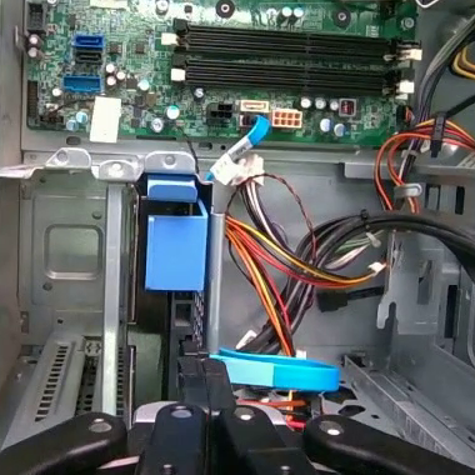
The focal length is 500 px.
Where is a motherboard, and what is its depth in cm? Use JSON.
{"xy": [181, 3], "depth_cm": 30.1}
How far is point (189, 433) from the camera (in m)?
0.100
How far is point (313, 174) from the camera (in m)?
0.326
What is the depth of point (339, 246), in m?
0.289
